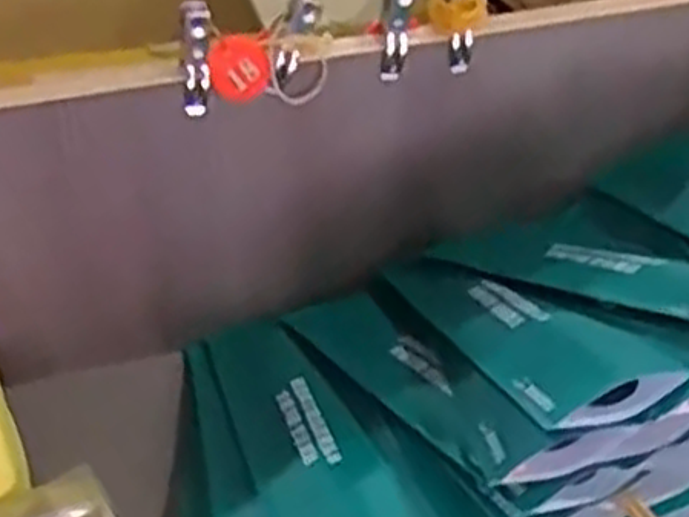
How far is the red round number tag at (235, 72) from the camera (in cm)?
58.0
